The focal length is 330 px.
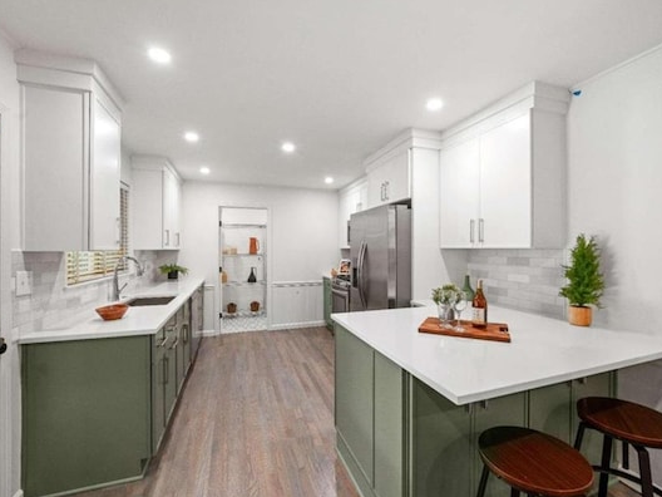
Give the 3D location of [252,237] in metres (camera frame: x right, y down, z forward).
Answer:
(-1.42, -0.20, 6.07)

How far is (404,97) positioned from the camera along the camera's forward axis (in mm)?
2344

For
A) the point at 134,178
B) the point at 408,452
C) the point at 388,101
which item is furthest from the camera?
the point at 134,178

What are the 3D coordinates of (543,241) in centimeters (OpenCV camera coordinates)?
(149, -5, 220)

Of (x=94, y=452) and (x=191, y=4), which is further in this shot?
(x=94, y=452)

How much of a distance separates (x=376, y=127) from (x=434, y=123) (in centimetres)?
51

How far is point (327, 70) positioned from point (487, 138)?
4.57 ft

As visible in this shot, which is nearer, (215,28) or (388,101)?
(215,28)

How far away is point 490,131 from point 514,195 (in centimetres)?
58

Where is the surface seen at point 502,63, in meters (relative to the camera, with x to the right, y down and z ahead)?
(1.03, -1.11, 1.88)

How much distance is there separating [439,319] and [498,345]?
16.9 inches

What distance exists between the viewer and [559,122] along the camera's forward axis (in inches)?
87.3

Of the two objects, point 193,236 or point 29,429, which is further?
point 193,236

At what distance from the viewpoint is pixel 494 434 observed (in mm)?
1336

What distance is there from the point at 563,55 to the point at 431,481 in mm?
2344

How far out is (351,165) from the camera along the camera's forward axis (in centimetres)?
426

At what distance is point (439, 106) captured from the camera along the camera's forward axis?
2.48 metres

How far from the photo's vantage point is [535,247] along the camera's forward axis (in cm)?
218

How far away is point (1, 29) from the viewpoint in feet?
5.59

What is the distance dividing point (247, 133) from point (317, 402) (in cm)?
259

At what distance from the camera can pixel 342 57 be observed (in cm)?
185

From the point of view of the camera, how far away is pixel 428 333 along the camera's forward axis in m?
1.80

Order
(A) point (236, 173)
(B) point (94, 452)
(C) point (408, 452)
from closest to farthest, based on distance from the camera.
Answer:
(C) point (408, 452) < (B) point (94, 452) < (A) point (236, 173)
